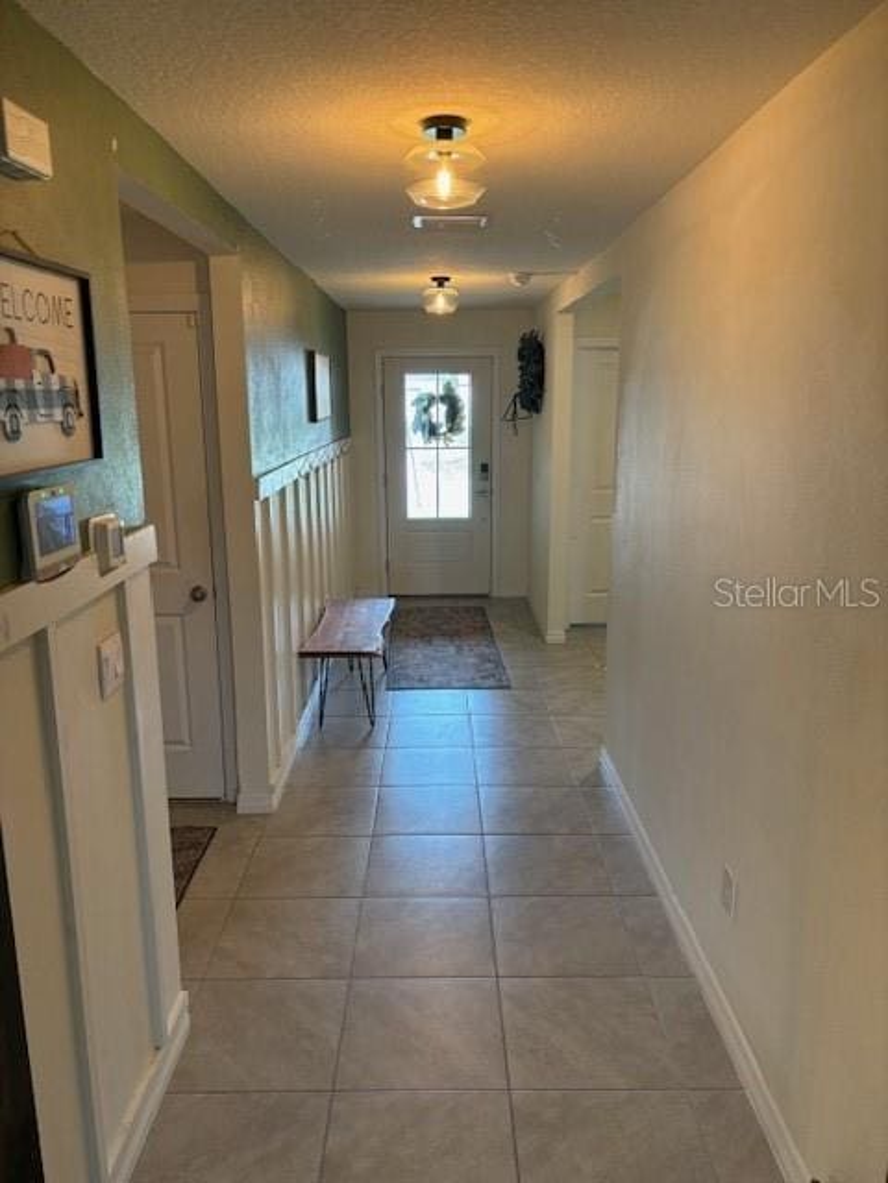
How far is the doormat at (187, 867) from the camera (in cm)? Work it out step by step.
Edge pixels: (178, 826), (178, 907)
True span ≈ 29.8 cm
Span in the image = 907 − 826 = 81 px
Focal length ≈ 880 px
Distance = focal length × true span ÷ span in the image = 880 × 29.8 ÷ 81 = 323.8 cm
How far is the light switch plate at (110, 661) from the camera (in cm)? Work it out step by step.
Edge pixels: (109, 635), (112, 695)
True span ≈ 12.3 cm
Span in the image = √((112 − 109)² + (695 − 635)²) = 60 px
Distance = focal length × true span ÷ span in the image = 880 × 12.3 ÷ 60 = 180.4 cm
